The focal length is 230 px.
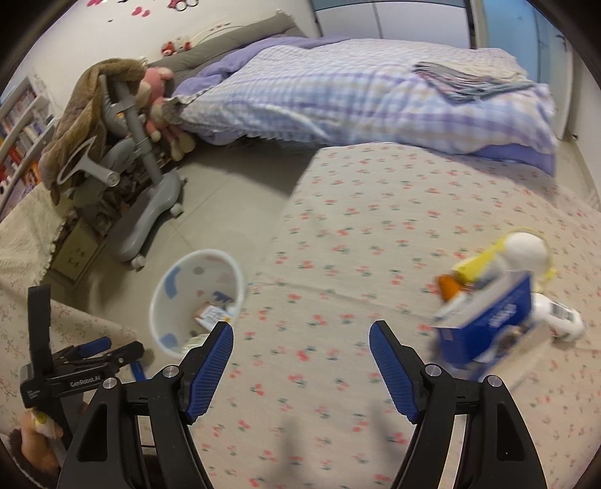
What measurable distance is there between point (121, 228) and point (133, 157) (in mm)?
393

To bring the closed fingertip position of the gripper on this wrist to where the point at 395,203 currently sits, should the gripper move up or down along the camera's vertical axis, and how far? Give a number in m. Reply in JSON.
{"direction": "up", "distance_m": 0.122}

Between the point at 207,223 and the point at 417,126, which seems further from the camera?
the point at 207,223

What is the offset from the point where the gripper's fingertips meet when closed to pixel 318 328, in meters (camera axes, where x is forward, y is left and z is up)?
(0.108, -0.015, -0.029)

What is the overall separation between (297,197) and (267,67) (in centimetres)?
91.0

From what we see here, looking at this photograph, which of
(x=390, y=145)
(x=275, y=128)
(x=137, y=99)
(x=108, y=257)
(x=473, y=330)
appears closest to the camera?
(x=473, y=330)

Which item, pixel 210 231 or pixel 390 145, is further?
pixel 210 231

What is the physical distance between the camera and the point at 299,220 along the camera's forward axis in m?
0.339

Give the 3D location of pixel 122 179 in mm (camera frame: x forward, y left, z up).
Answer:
(1198, 1281, 606)

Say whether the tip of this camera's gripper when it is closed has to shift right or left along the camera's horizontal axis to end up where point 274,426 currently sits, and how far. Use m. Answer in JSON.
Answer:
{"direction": "left", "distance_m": 0.029}

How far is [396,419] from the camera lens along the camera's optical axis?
0.548ft

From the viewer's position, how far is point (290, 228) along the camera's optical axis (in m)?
0.335

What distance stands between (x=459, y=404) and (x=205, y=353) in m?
0.100

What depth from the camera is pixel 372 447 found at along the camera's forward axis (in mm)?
158

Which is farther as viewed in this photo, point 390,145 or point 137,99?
point 137,99

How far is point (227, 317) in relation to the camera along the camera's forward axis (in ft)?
1.356

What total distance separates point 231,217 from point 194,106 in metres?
0.681

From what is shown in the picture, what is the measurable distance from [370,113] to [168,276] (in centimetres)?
51.3

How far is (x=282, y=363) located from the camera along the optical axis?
0.747 ft

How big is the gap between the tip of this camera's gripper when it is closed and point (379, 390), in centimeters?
12.2

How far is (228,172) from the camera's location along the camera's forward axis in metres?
1.090

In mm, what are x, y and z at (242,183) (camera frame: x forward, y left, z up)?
(994, 274, 373)

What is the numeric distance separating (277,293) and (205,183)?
1.071 meters

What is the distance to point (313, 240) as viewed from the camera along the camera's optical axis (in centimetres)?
30.6

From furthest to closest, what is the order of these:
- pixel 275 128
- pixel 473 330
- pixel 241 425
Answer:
pixel 275 128 > pixel 241 425 > pixel 473 330

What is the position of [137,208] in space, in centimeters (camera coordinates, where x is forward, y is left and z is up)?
(101.9, 91.6, 31.6)

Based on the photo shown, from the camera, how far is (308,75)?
477 millimetres
